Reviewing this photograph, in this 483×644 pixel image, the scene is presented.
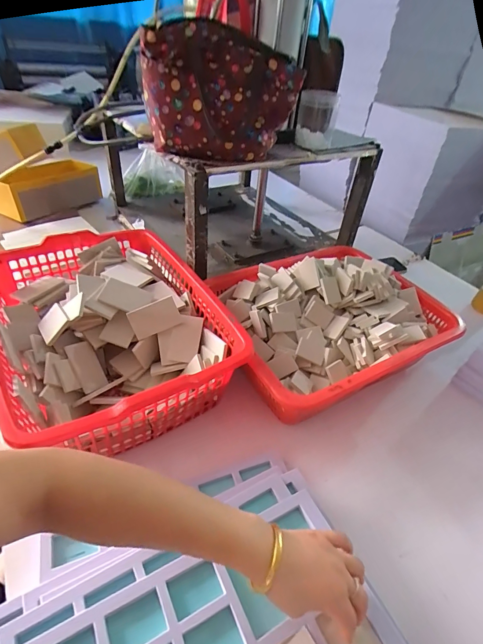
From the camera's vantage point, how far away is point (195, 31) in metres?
0.519

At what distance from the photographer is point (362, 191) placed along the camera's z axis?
0.872 m

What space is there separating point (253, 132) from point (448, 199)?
90.9cm

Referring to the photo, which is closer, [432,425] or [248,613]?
[248,613]

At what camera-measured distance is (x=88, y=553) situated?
449mm

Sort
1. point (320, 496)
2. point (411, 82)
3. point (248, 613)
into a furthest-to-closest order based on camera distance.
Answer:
1. point (411, 82)
2. point (320, 496)
3. point (248, 613)

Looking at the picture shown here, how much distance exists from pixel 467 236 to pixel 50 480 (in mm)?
1565

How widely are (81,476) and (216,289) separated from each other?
0.497 m

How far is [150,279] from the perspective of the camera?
0.712 metres

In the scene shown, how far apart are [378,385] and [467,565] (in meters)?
0.309

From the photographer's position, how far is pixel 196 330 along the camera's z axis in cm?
67.1

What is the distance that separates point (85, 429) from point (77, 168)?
105.0 centimetres

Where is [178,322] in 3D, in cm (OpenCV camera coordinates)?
(-11.9, 0.1, 66.1)

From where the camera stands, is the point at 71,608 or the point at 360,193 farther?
the point at 360,193

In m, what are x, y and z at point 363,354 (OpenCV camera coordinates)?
(0.225, 0.060, 0.644)

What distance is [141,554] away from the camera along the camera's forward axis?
41.8 centimetres

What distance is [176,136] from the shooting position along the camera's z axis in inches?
24.55

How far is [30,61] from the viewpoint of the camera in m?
2.063

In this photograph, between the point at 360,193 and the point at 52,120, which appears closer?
the point at 360,193

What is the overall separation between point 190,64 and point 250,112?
0.122 meters

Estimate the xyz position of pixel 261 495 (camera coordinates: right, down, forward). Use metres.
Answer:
(0.029, 0.243, 0.490)

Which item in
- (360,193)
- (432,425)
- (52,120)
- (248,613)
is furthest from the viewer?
(52,120)

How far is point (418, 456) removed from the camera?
0.625 meters
